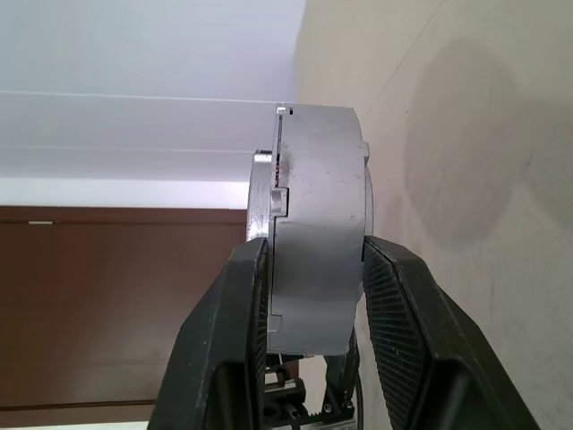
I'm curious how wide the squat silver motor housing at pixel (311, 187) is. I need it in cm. 3.5 cm.
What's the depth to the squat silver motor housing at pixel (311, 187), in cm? 9.8 cm.
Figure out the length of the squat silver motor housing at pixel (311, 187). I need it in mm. 81 mm.
